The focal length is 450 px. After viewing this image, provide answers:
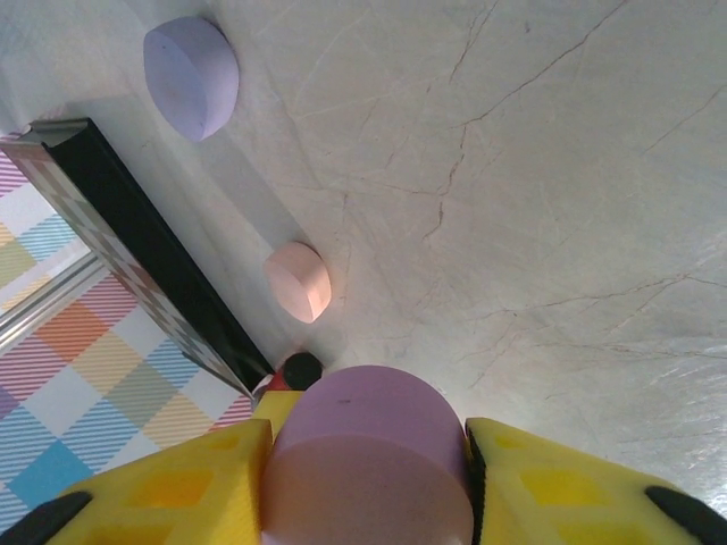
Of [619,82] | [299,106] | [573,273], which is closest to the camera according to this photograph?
[619,82]

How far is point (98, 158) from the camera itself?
0.38 m

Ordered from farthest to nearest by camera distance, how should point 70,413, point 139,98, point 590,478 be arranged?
point 70,413
point 139,98
point 590,478

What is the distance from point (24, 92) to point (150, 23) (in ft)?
0.97

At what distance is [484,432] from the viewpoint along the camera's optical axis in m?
0.08

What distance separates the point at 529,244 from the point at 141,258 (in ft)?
1.21

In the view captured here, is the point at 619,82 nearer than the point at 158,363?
Yes

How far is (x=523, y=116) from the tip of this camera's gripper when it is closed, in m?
0.11

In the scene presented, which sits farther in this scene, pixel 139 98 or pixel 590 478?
pixel 139 98

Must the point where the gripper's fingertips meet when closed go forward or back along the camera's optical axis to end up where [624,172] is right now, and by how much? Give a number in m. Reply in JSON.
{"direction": "forward", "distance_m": 0.039}

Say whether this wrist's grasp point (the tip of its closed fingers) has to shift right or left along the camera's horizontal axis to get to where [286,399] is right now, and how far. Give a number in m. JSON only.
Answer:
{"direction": "left", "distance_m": 0.023}

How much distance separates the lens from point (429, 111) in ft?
0.52

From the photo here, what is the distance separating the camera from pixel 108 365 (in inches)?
31.21

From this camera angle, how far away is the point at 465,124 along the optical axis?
15.4cm

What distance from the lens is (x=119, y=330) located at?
2.699 feet

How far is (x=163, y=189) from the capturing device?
0.37 meters

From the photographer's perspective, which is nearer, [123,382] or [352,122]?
[352,122]

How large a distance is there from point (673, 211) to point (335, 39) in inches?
4.96

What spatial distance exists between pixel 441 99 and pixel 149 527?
0.14 metres

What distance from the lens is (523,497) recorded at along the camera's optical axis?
0.200ft

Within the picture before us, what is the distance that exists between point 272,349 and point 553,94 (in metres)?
0.43

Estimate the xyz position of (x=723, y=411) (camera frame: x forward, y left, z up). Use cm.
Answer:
(17.0, -14.0, -5.3)

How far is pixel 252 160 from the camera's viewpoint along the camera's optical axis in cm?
25.5

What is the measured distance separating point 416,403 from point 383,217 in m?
0.14

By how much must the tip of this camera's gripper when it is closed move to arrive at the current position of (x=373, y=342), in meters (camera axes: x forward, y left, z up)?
(0.232, -0.009, -0.014)

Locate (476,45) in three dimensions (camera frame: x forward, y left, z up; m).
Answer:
(0.133, -0.035, 0.068)

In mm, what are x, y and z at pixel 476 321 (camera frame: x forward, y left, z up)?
(228, -61, -24)
